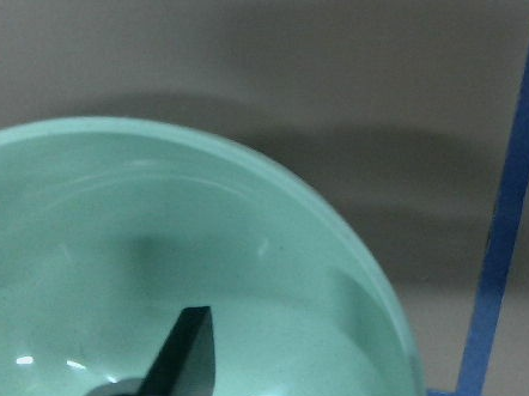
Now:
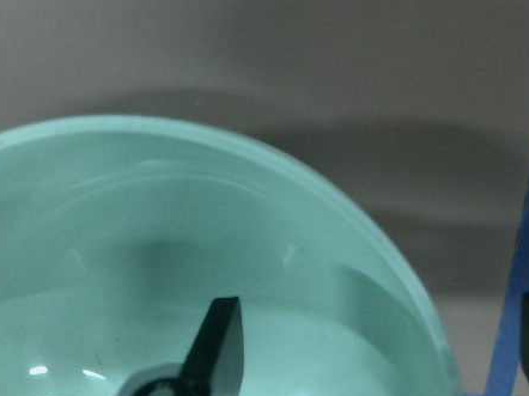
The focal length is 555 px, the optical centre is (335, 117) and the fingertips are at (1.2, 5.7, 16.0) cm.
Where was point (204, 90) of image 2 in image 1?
[191, 94]
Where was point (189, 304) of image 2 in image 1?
[173, 300]
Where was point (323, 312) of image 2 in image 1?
[302, 308]
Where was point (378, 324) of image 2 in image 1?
[354, 322]
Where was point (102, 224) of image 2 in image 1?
[90, 222]
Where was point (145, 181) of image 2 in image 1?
[133, 180]
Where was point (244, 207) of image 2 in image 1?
[227, 207]
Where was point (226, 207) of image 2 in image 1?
[210, 207]
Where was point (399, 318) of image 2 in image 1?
[372, 318]
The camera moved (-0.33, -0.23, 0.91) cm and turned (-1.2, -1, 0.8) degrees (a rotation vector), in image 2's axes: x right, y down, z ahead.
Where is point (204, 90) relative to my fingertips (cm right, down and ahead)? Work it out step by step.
In image 1: (191, 94)
Lens distortion: small
With the camera's turn undone = (191, 94) rotated by (1.2, 1, -0.8) degrees = (201, 84)
Parallax in y = 84 - 90 = -6 px, too small to triangulate
Depth ≈ 18.0 cm
Right of the camera = (x - centre x) * depth / focal length = (204 - 335) * 18.0 / 555 = -4.2 cm
Down from the camera = (y - centre y) * depth / focal length = (90 - 117) * 18.0 / 555 = -0.9 cm
Offset = (right, down, depth) - fingertips = (-4.2, -0.9, 18.0) - (1.2, 5.7, 16.0) = (-5.4, -6.6, 2.0) cm
Between the fingers? no
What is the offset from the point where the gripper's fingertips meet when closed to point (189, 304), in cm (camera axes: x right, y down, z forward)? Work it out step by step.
In image 1: (173, 300)
Lens distortion: small
With the camera's turn undone = (173, 300) rotated by (1.2, 1, -0.8) degrees = (187, 288)
Parallax in y = 288 - 304 = -16 px
Pixels from centre = 288 - 117 = 171 px
Depth = (focal length * move down - pixels from centre * move ahead) / parallax = (555 * (-0.23) - 171 * 0.91) / (-16) = (-127.65 - 155.61) / (-16) = -283.26 / (-16) = 17.7 cm
Right of the camera = (x - centre x) * depth / focal length = (189 - 335) * 17.7 / 555 = -4.7 cm
Down from the camera = (y - centre y) * depth / focal length = (304 - 117) * 17.7 / 555 = 6.0 cm
Offset = (right, down, depth) - fingertips = (-4.7, 6.0, 17.7) - (1.2, 5.7, 16.0) = (-5.9, 0.3, 1.7) cm
Between the fingers? no
